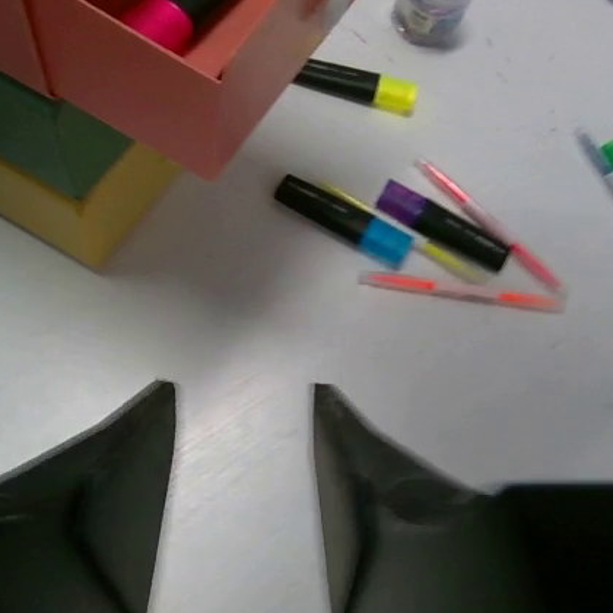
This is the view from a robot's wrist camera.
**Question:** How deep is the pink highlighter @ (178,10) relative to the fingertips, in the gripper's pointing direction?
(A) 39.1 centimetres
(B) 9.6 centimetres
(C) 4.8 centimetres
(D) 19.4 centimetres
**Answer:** D

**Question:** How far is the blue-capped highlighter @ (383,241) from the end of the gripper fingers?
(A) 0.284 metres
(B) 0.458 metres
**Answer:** A

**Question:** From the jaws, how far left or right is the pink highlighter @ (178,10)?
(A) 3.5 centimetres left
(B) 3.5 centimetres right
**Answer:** A

